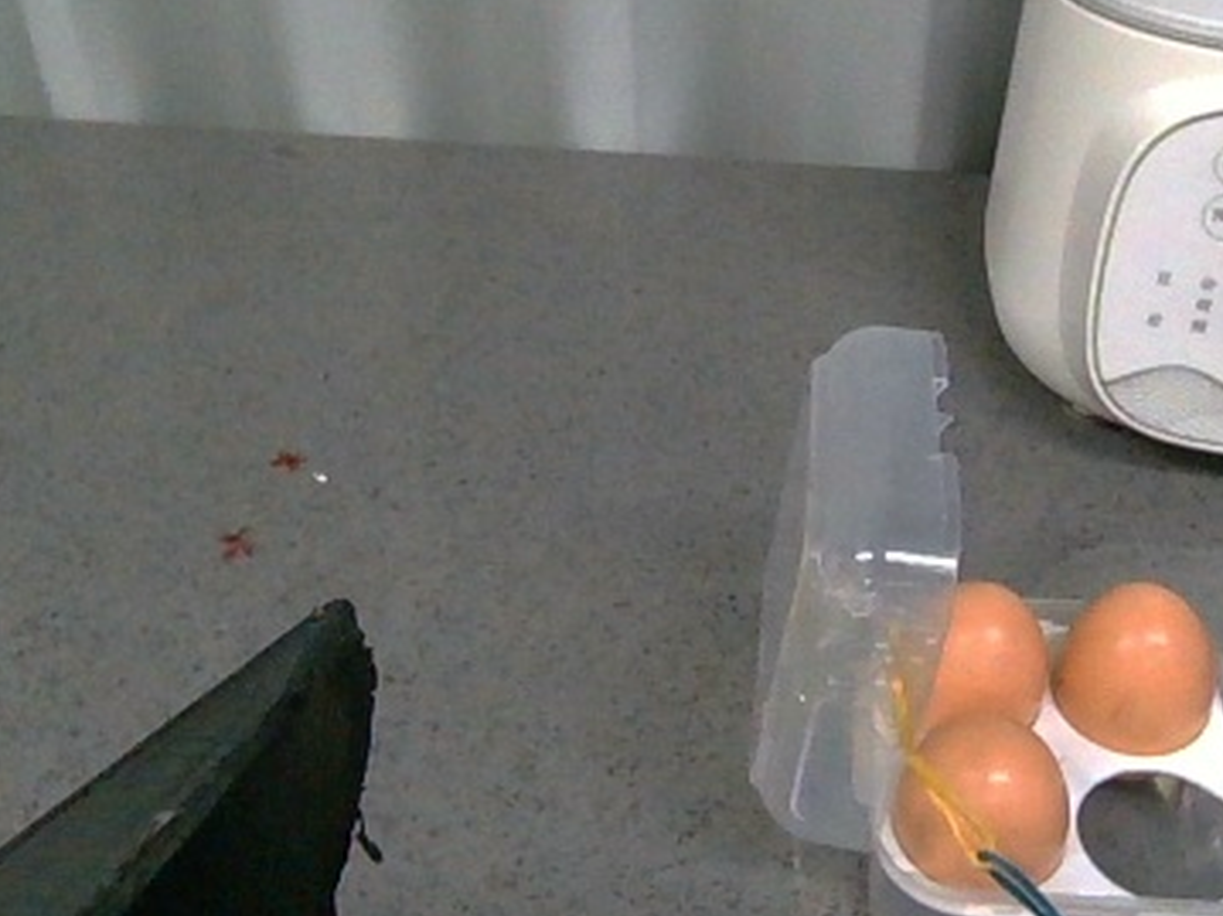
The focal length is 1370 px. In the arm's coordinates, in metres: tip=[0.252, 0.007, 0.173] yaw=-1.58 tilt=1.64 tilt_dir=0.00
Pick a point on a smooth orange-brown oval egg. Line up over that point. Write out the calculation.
Smooth orange-brown oval egg: pixel (996, 645)
Spot straight below the gripper: below the image
Error right in the image ≈ 0.045 m
Error up in the image ≈ 0.202 m
Image right, in the arm's axes = (cos(yaw), sin(yaw)) = (cos(-1.58), sin(-1.58)) = (-0.009, -1.000)
Image up, in the arm's axes = (-sin(yaw), cos(yaw)) = (1.000, -0.009)
Move = error right × image right + error up × image up = 0.045 × (-0.009, -1.000) + 0.202 × (1.000, -0.009) = (0.202, -0.047) m
Goal = tip + move = (0.252, 0.007) + (0.202, -0.047) = (0.454, -0.040) m
Length of the move = √(0.202² + (-0.047)²) = 0.207 m
Lined up before moving (within 0.02 m)? 0.207 ≥ 0.02, so no
